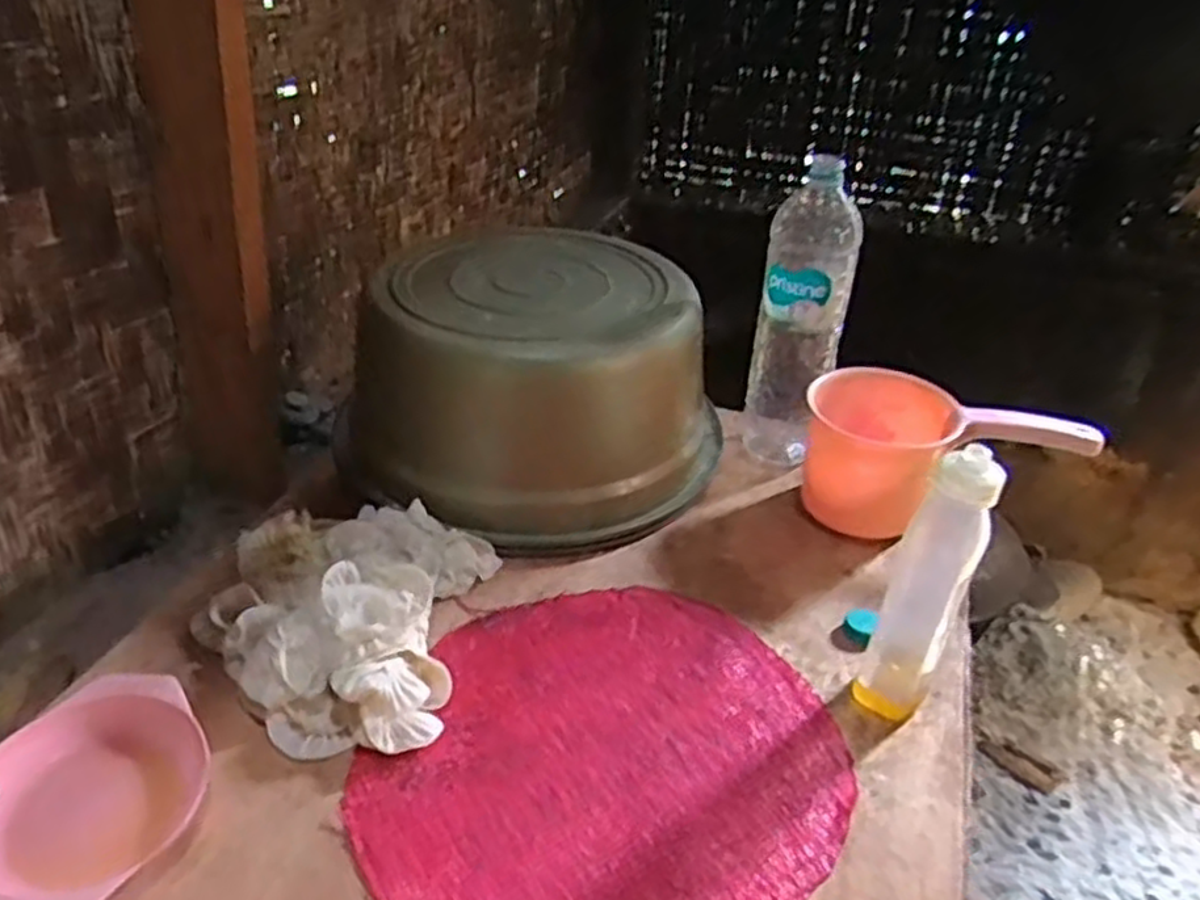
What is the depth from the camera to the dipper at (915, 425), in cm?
86.3
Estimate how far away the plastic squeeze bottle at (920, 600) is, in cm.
62.6
